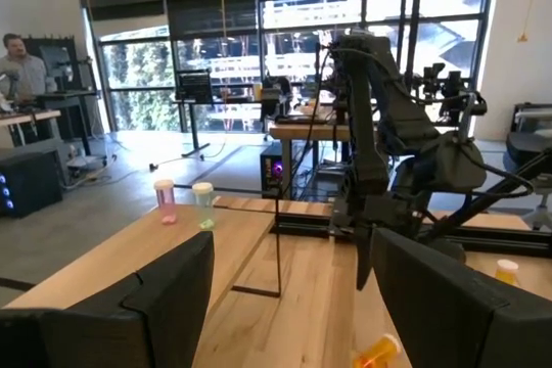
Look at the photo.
Left or right of the gripper: the pink bottle?

Left

Measured only along the gripper's pointing direction, how far away from the fingertips is the white cap @ 203,189?

378mm

How far forward, along the gripper's axis, is the pink bottle from the tips of the jaws?

372mm

Left or right of the claw is the white cap @ 203,189?

Left

